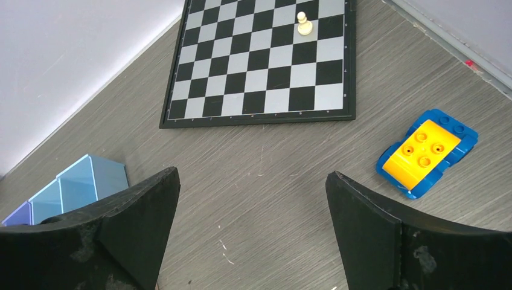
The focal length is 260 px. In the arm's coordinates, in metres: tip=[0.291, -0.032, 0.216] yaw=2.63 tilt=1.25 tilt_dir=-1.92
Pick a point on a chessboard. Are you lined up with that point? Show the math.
Chessboard: at (259, 57)
Going straight down, the gripper lands at: (325, 208)
Error right in the image ≈ -0.074 m
Error up in the image ≈ 0.226 m
Image right, in the arm's axes = (cos(yaw), sin(yaw)) = (cos(2.63), sin(2.63)) = (-0.872, 0.490)
Image up, in the arm's axes = (-sin(yaw), cos(yaw)) = (-0.490, -0.872)
Move = error right * image right + error up * image up = -0.074 * (-0.872, 0.490) + 0.226 * (-0.490, -0.872) = (-0.046, -0.233) m
New position = tip + move = (0.291, -0.032) + (-0.046, -0.233) = (0.245, -0.265) m
Length of the move = sqrt((-0.046)^2 + (-0.233)^2) = 0.237 m
Lined up (within 0.02 m)? 0.237 >= 0.02, so no
